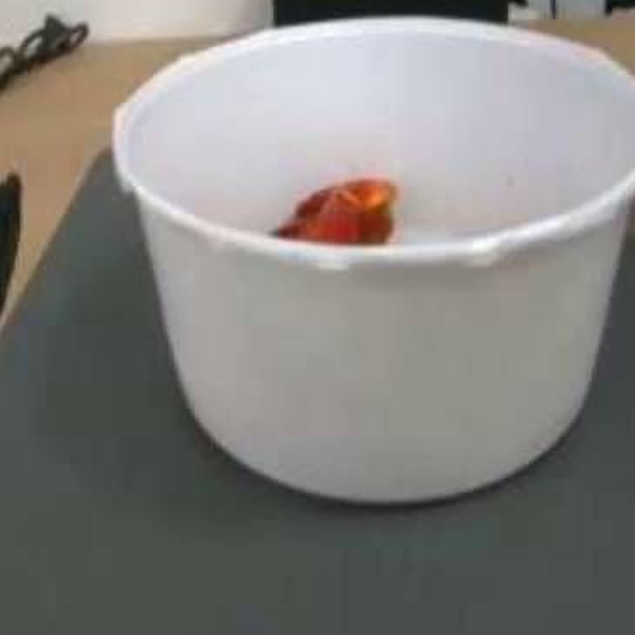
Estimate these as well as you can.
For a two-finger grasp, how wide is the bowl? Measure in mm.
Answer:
171 millimeters
